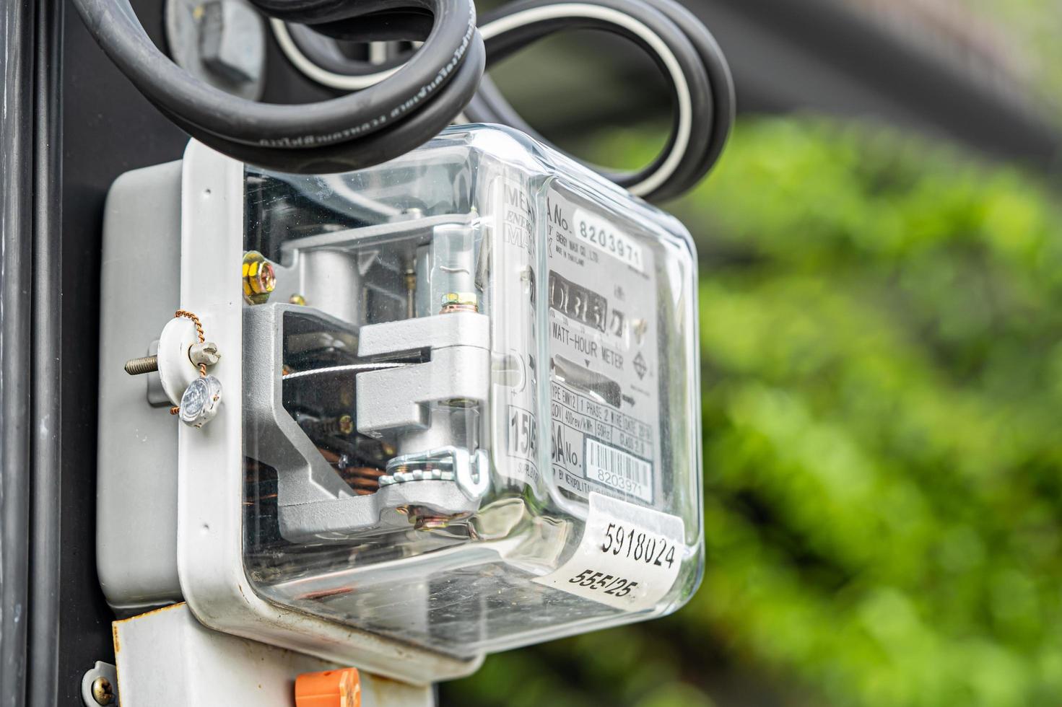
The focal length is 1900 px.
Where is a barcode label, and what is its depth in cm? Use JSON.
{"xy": [618, 470], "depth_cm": 51.2}
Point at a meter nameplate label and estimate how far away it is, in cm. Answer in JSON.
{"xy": [600, 353], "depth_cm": 51.8}
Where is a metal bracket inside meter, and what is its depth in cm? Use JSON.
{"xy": [379, 410], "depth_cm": 47.1}
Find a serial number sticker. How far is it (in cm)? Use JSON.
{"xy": [622, 556], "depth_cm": 49.9}
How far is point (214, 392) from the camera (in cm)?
46.5
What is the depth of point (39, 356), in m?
0.461
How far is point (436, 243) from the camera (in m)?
0.477
